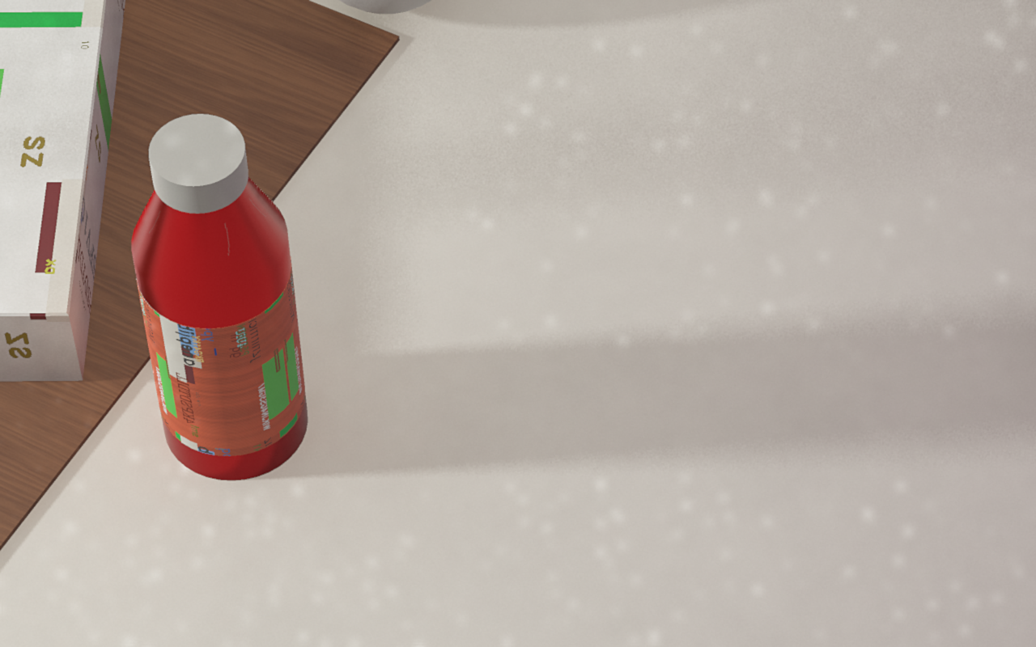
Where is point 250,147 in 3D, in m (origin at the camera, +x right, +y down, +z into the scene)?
(-0.101, -0.067, 1.072)

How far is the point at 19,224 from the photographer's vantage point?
3.276 ft

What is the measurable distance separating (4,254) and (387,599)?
0.18 m

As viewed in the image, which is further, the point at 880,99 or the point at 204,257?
the point at 880,99

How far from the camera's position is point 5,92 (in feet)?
3.40

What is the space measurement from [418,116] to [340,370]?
0.12 metres

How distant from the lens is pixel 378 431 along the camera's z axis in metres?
0.99

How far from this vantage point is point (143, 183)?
3.483ft

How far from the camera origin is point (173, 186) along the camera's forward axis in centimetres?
87.5

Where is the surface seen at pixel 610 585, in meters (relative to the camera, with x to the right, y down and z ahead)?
(0.031, 0.088, 0.953)

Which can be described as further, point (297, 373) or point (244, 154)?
point (297, 373)

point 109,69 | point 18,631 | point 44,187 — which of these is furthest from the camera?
point 109,69

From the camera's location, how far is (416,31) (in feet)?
3.65

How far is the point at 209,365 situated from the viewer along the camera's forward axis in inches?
36.55

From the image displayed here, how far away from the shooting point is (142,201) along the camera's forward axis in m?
1.06

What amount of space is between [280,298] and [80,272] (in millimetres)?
111

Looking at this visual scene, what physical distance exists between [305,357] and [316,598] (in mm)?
102
